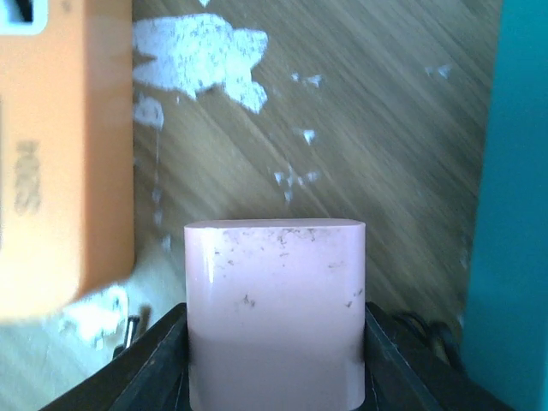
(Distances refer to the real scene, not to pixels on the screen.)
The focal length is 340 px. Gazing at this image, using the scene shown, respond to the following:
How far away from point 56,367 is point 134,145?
71 millimetres

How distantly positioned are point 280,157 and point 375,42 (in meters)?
0.049

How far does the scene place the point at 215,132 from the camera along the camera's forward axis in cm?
10.4

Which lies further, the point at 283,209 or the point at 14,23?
the point at 283,209

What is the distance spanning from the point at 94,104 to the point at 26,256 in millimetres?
35

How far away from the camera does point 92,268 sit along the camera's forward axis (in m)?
0.072

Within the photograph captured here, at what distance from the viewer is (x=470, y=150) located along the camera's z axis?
0.110 m

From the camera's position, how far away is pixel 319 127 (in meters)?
0.106

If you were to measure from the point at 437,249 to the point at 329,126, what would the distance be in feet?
0.174

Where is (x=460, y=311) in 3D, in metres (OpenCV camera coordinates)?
(0.060, 0.034, 0.108)

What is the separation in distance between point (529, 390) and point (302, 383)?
0.186ft

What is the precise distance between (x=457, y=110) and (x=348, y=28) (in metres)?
0.045

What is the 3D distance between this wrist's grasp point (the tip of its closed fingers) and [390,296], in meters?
0.038

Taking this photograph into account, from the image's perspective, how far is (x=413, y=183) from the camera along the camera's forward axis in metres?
0.108

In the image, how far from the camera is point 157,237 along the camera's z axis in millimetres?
102

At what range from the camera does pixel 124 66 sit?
93mm

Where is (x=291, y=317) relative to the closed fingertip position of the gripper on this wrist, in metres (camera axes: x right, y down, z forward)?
(0.003, -0.009, -0.023)

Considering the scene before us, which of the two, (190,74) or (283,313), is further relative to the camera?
(190,74)

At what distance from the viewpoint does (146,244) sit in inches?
4.01

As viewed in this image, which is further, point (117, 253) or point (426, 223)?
point (426, 223)

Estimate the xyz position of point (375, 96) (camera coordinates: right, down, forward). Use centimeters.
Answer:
(3.2, -3.6, 10.8)

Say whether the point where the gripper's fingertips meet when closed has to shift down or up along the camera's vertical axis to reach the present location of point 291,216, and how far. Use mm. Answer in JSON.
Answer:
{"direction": "up", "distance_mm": 30}

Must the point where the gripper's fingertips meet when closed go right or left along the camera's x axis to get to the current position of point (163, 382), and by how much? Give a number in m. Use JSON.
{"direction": "left", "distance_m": 0.023}

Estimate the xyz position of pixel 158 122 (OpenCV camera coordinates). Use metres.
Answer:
(-0.036, -0.026, 0.103)

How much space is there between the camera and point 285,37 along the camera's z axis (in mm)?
106
